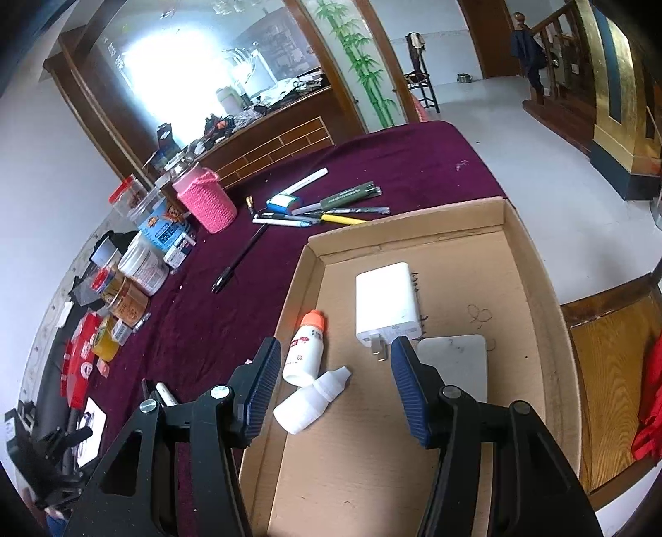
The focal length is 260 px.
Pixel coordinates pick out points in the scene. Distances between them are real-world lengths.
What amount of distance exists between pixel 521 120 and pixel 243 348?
2.901 m

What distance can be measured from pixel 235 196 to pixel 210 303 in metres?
0.336

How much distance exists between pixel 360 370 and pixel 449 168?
295 mm

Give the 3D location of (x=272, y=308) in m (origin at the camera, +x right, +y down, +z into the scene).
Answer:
(-0.070, 0.034, 0.287)

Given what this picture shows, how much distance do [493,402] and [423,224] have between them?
0.533ft

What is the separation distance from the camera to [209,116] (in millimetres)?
1035

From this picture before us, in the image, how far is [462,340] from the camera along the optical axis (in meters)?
0.142

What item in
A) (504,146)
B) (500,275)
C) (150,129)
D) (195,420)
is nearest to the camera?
(195,420)

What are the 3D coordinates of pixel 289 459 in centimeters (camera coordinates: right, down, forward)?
(-3.5, 14.5, 16.4)

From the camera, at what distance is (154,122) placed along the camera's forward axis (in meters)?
1.103

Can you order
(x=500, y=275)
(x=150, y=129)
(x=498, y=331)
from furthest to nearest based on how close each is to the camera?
(x=150, y=129) > (x=500, y=275) > (x=498, y=331)

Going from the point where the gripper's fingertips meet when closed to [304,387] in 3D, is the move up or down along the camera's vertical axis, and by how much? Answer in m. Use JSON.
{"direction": "down", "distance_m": 0.046}

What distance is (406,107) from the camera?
35.69 inches

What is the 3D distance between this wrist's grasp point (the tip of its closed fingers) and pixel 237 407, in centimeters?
6.6

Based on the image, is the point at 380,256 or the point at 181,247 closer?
the point at 380,256

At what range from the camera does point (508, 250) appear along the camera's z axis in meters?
0.188

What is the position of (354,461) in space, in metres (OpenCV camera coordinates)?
(0.016, 0.128, 0.144)

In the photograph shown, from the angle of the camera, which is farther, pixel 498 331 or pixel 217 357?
pixel 217 357

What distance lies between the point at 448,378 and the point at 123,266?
595mm

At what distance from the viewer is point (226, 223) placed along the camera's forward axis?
1.583 ft

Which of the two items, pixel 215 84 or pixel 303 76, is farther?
pixel 215 84

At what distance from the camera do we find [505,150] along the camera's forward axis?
144.2 cm

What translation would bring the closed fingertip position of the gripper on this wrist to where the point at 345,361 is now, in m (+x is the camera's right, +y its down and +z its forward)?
(0.009, 0.031, 0.072)

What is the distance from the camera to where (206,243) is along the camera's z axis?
0.489 metres

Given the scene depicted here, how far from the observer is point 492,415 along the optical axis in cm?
6.3

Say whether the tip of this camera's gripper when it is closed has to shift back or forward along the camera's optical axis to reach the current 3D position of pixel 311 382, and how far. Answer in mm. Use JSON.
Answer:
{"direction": "forward", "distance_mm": 55}

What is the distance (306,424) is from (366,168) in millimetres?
387
